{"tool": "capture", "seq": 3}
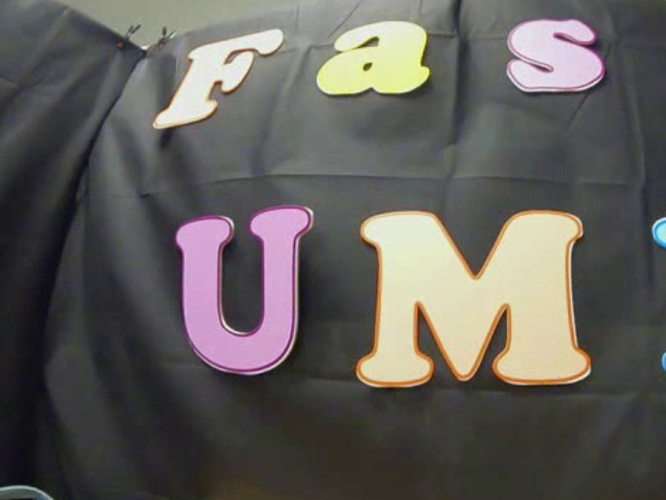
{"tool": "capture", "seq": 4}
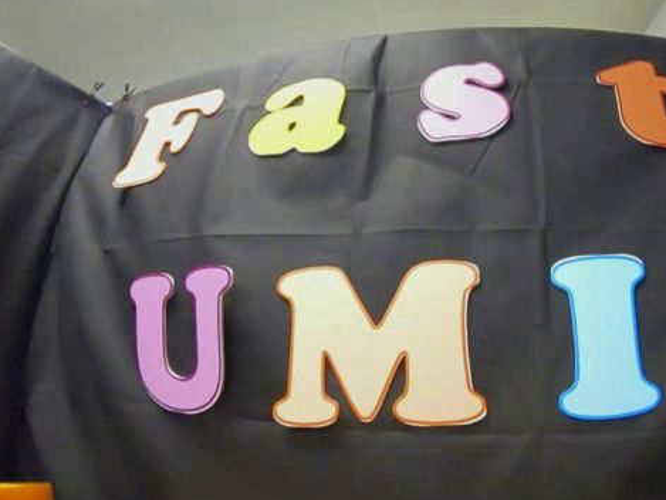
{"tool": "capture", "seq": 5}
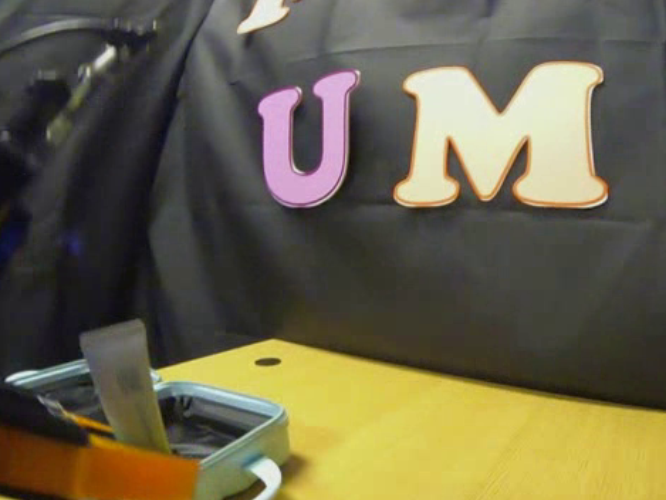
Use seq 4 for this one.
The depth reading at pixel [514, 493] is 22.8 inches.
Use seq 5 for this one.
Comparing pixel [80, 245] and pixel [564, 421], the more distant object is pixel [80, 245].
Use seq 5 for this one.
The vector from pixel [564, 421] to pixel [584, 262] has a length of 11.5 inches.
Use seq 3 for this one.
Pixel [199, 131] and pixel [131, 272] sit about 14.3 inches from each other.
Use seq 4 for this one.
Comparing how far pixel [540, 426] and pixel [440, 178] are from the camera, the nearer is pixel [540, 426].
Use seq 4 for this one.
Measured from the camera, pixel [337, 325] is 30.7 inches away.
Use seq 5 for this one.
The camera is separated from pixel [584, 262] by 25.5 inches.
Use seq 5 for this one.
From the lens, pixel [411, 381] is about 29.3 inches away.
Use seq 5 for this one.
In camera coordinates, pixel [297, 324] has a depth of 39.1 inches.
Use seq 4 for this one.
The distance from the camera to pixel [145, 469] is 32.0 inches.
